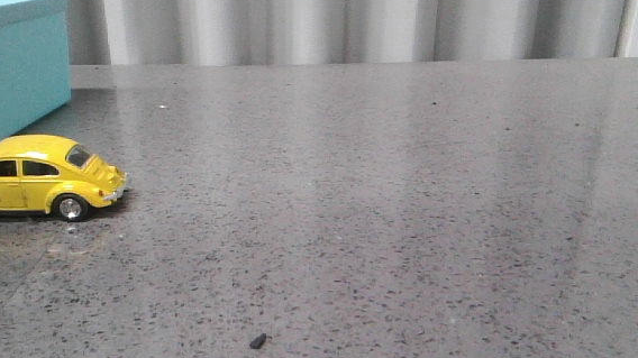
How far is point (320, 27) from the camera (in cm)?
70.8
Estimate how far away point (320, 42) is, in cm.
71.3
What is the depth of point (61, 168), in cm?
30.2
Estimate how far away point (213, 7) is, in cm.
69.6
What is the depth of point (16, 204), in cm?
30.6
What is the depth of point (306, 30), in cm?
70.4
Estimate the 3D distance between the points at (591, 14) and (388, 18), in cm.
25.4
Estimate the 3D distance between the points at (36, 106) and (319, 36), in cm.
37.3
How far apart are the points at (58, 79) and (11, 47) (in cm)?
8.2
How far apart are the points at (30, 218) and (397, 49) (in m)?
0.54
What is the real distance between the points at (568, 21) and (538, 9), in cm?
6.4
